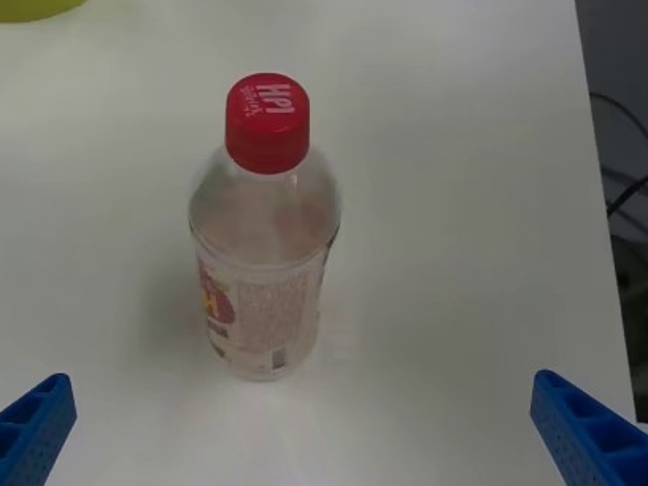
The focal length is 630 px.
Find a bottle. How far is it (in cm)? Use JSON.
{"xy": [262, 245], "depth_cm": 25.6}
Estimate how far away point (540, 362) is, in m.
0.393
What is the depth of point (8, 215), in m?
0.433
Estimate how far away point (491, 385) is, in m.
0.384
